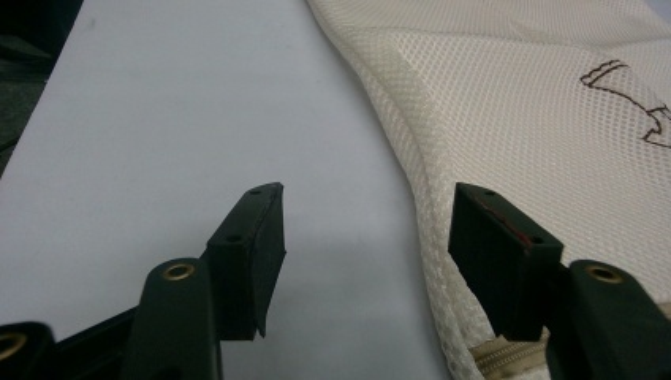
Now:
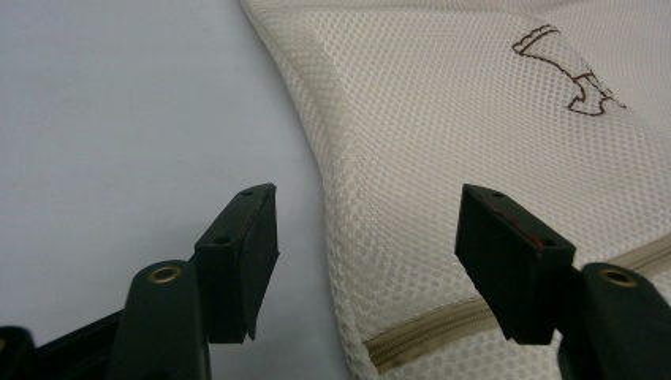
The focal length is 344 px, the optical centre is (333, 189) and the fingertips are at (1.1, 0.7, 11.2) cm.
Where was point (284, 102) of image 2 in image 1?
[366, 114]
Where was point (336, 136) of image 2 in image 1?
[428, 145]
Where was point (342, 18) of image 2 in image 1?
[424, 40]
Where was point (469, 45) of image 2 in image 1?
[539, 74]
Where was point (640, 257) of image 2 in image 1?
out of view
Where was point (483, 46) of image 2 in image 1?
[552, 76]
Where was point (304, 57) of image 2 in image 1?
[391, 72]
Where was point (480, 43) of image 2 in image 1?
[549, 73]
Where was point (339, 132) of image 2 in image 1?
[432, 141]
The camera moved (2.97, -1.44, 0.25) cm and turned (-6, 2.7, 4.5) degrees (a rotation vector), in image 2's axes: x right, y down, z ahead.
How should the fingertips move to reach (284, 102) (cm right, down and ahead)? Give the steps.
In image 1: (366, 114)
Lens distortion: small
Corrected for the turn = (366, 114) rotated by (6, -2.7, -4.5) degrees = (343, 74)
Disparity in x = 343 − 284 = 59 px
Pixels from centre = 343 − 333 = 10 px
Depth = (focal length × move right − pixels from centre × move ahead) ÷ disparity = (344 × 2.97 − 10 × 0.25) ÷ 59 = (1021.68 − 2.5) ÷ 59 = 1019.18 ÷ 59 = 17.3 cm
Right of the camera = (x − centre x) × depth ÷ focal length = (284 − 333) × 17.3 ÷ 344 = -2.5 cm
Down from the camera = (y − centre y) × depth ÷ focal length = (102 − 189) × 17.3 ÷ 344 = -4.4 cm
Offset = (right, down, depth) − fingertips = (-2.5, -4.4, 17.3) − (1.1, 0.7, 11.2) = (-3.6, -5.1, 6.1) cm
If I closed now, would that point be between the fingertips? no
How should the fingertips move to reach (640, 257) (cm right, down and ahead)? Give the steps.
In image 1: out of view, so can't triangulate
Depth by eye ≈ 16.0 cm
Right of the camera = (x − centre x) × depth ÷ focal length = (640 − 333) × 16.0 ÷ 344 = 14.3 cm
Down from the camera = (y − centre y) × depth ÷ focal length = (257 − 189) × 16.0 ÷ 344 = 3.2 cm
Offset = (right, down, depth) − fingertips = (14.3, 3.2, 16.0) − (1.1, 0.7, 11.2) = (13.2, 2.5, 4.8) cm
If I closed now, would that point be between the fingertips? no
